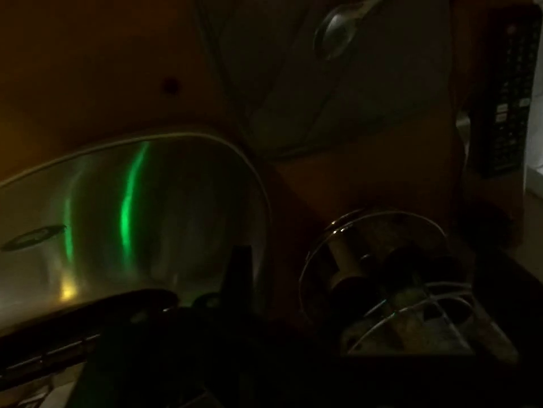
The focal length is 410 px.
[request] which is deeper the spot at (306, 256) or the spot at (68, 128)
[reply] the spot at (306, 256)
[request] Which one is farther, camera-wise: the spot at (94, 302) or the spot at (502, 174)?
[reply] the spot at (502, 174)
[request] What is the direct line distance between the spot at (502, 174) and the spot at (39, 64)?
[reply] 45.4 centimetres
[request] How far off is the spot at (520, 128) from whoever took this picture?
[reply] 41.3 centimetres
[request] Depth of the spot at (426, 221) from the viewer?
[reply] 42.8 centimetres
[request] How far back from the lens is the spot at (39, 64)?
[reply] 33.2 centimetres
